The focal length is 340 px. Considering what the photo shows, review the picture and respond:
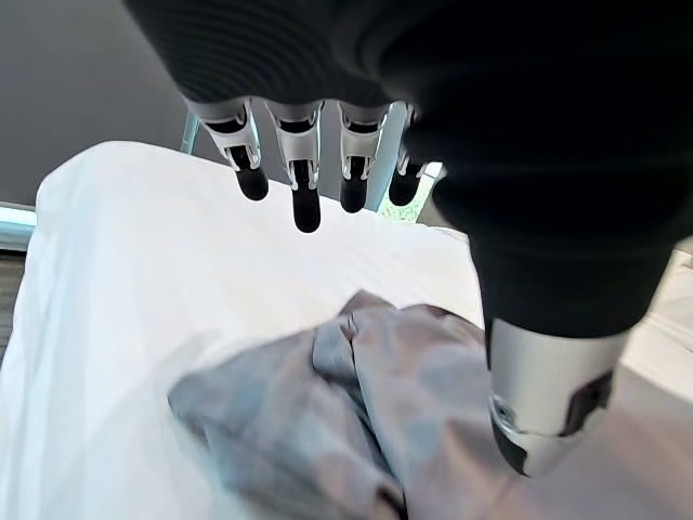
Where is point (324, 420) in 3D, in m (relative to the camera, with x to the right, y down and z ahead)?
(-0.017, 0.079, 0.190)

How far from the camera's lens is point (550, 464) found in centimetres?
9.2

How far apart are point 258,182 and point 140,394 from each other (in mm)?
140

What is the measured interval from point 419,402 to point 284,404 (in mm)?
82

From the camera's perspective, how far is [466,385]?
8.94 inches

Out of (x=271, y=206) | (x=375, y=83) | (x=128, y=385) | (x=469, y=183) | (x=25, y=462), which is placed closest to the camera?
(x=469, y=183)

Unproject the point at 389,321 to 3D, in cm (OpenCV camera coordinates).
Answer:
(2.9, 3.4, 27.5)

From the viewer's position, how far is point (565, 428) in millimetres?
82

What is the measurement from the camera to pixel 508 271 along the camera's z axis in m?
0.065

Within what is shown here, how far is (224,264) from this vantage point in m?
0.347

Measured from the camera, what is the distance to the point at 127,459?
16.7 centimetres

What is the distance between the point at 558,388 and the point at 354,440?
0.446ft

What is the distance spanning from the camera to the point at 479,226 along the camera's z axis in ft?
0.200

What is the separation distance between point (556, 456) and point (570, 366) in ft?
0.114

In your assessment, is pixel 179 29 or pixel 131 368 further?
pixel 131 368

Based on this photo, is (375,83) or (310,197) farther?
(310,197)

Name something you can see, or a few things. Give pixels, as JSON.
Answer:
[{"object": "grey shirt", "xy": [357, 423]}]

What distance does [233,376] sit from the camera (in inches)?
8.22
